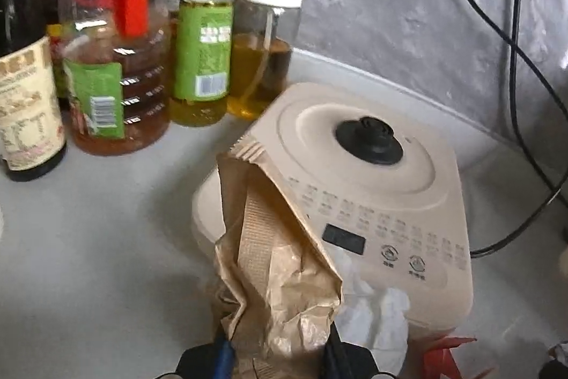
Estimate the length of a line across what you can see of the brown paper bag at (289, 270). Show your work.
Physical span ≈ 3.7 cm
Opposite edges: (215, 270), (335, 271)
Apparent span = √((335 − 215)² + (271 − 270)²) = 120 px
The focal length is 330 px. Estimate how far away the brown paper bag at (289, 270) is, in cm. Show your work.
Distance from the camera = focal length × physical span ÷ apparent span = 330 × 3.7 ÷ 120 = 10.2 cm
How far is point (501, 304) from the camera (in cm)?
20.1
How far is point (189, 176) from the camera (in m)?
0.226
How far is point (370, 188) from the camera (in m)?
0.208
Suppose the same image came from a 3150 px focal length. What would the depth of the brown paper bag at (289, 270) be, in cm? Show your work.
Distance from the camera = focal length × physical span ÷ apparent span = 3150 × 3.7 ÷ 120 = 97.1 cm
